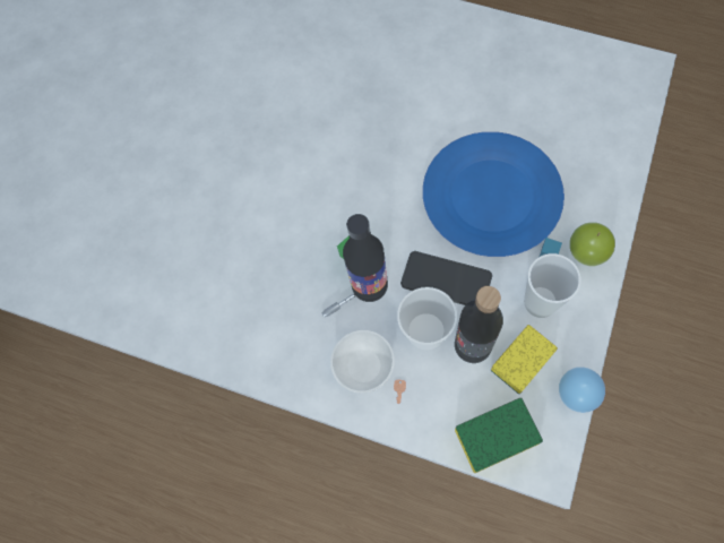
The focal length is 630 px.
depth to the plate near (493, 194)	1079 mm.
nearest to cam (the spot at (69, 394)|the cup near (550, 284))	The cup near (550, 284).
distance camera to the ball near (582, 389)	887 mm.
measured depth of the spot at (524, 334)	958 mm.
camera depth of the spot at (489, 234)	1049 mm.
the cup near (550, 284) distance from the ball near (582, 389)	183 mm.
